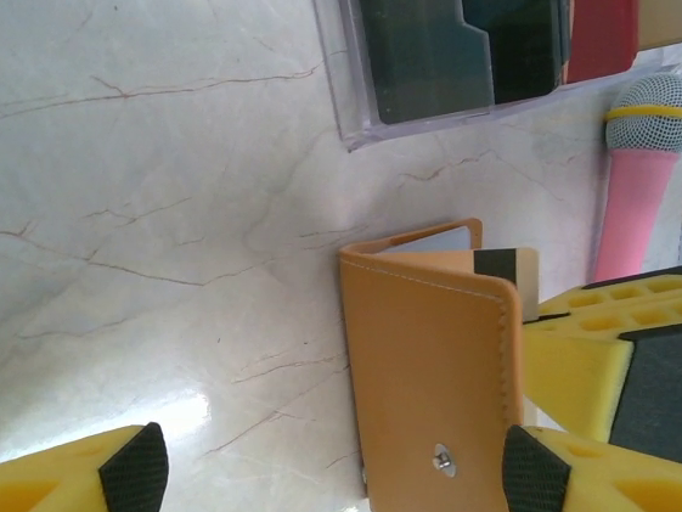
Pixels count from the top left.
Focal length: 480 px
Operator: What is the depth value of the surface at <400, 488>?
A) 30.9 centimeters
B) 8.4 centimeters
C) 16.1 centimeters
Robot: C
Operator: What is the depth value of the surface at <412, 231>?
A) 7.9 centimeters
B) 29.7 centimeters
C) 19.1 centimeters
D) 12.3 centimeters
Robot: C
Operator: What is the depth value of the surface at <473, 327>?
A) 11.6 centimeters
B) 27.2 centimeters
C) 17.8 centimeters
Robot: A
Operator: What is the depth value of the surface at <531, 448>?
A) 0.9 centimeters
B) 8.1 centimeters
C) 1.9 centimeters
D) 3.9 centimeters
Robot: B
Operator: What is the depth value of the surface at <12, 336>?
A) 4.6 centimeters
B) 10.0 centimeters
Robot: B
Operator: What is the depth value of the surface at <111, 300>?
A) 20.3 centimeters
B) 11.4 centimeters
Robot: B
